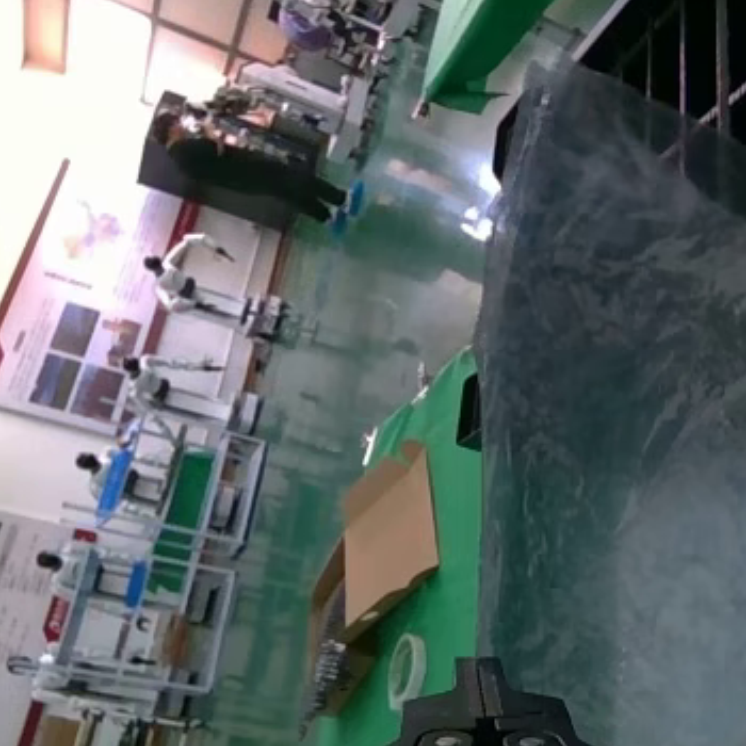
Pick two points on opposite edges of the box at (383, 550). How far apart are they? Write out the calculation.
Actual size ≈ 43.1 cm
Edges: (327, 712), (421, 444)
Apparent size = √((421 − 327)² + (712 − 444)²) = 284 px
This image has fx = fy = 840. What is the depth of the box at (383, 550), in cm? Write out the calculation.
Depth = focal length × actual size ÷ apparent size = 840 × 43.1 ÷ 284 = 127.5 cm
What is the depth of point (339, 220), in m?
6.972
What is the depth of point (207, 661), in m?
6.370
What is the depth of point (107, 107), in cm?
884.9
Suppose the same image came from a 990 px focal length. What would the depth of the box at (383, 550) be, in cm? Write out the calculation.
Depth = focal length × actual size ÷ apparent size = 990 × 43.1 ÷ 284 = 150.2 cm
